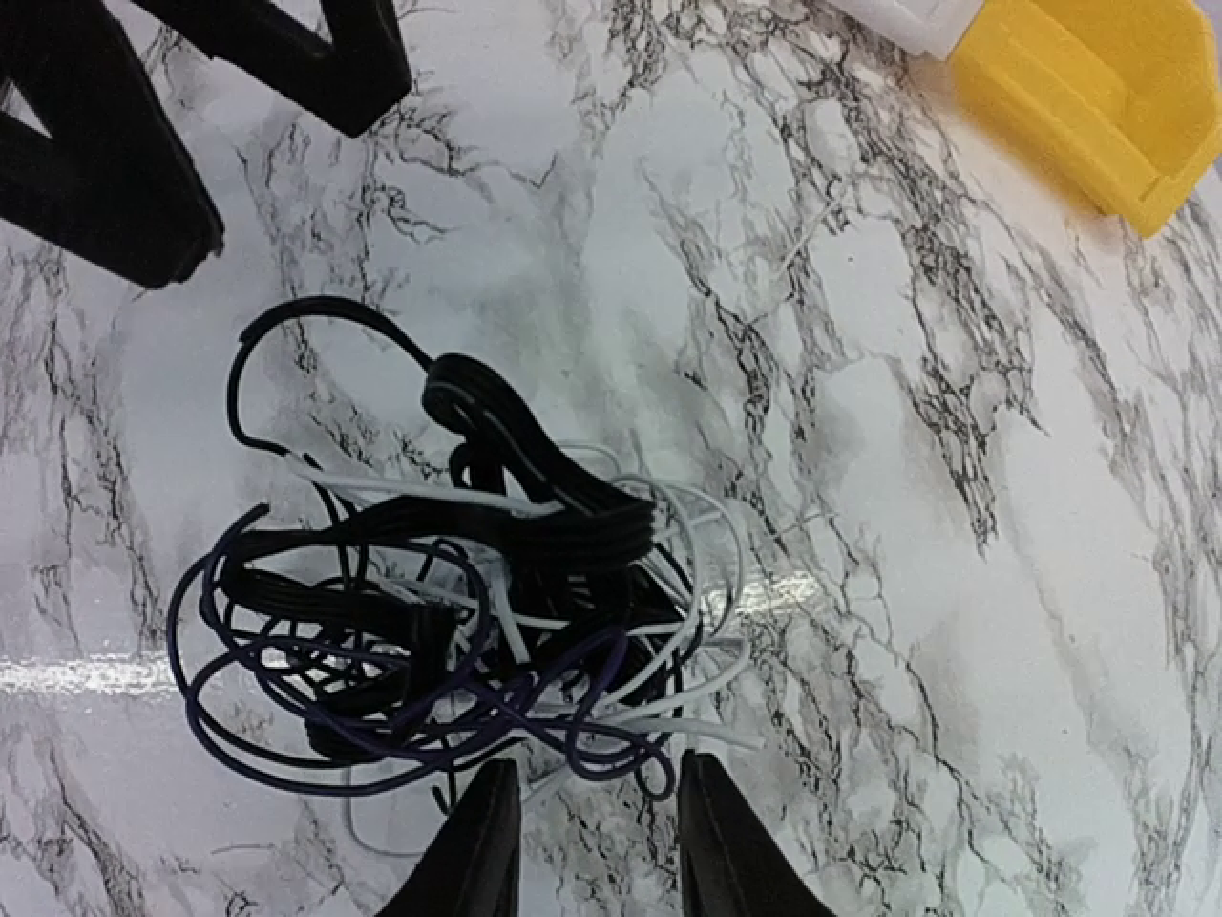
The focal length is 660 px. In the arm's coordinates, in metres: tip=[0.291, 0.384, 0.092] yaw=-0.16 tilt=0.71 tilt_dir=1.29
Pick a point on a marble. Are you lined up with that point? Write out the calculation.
Marble: at (718, 224)
Where the gripper would land, going straight down: (570, 716)
Gap right in the image ≈ 0.049 m
Gap up in the image ≈ 0.153 m
Image right, in the arm's axes = (cos(yaw), sin(yaw)) = (cos(-0.16), sin(-0.16)) = (0.987, -0.159)
Image up, in the arm's axes = (-sin(yaw), cos(yaw)) = (0.159, 0.987)
Move = gap right × image right + gap up × image up = 0.049 × (0.987, -0.159) + 0.153 × (0.159, 0.987) = (0.073, 0.143) m
Goal = tip + move = (0.291, 0.384) + (0.073, 0.143) = (0.364, 0.527) m
Distance to move = √(0.073² + 0.143²) = 0.161 m
Lined up (within 0.02 m)? 0.161 ≥ 0.02, so no
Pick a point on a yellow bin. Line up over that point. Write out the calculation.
Yellow bin: at (1100, 86)
Where the gripper would land, going straight down: (570, 716)
Gap right in the image ≈ 0.304 m
Gap up in the image ≈ 0.296 m
Image right, in the arm's axes = (cos(yaw), sin(yaw)) = (cos(-0.16), sin(-0.16)) = (0.987, -0.159)
Image up, in the arm's axes = (-sin(yaw), cos(yaw)) = (0.159, 0.987)
Move = gap right × image right + gap up × image up = 0.304 × (0.987, -0.159) + 0.296 × (0.159, 0.987) = (0.347, 0.244) m
Goal = tip + move = (0.291, 0.384) + (0.347, 0.244) = (0.638, 0.628) m
Distance to move = √(0.347² + 0.244²) = 0.424 m
Lined up before the move (within 0.02 m)? 0.424 ≥ 0.02, so no
